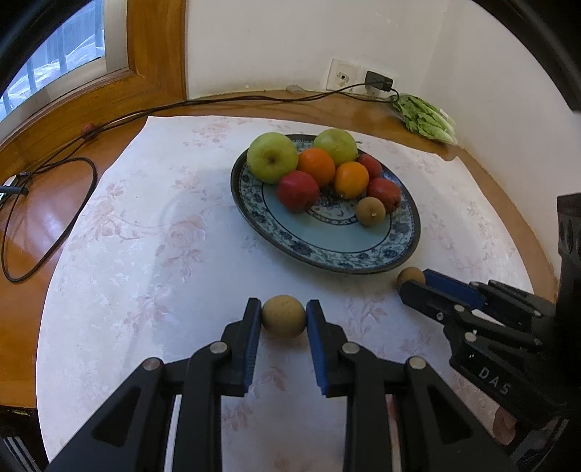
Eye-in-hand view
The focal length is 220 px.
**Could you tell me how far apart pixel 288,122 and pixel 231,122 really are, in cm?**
8.4 centimetres

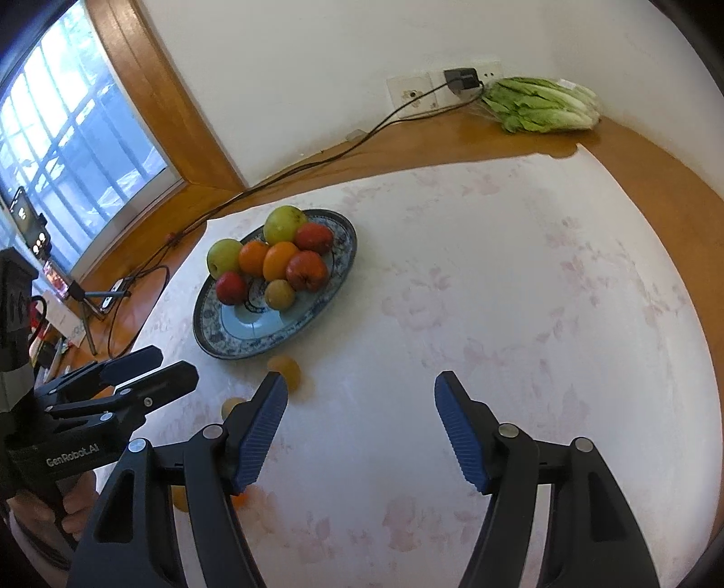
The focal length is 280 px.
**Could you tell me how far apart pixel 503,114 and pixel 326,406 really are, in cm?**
46.4 centimetres

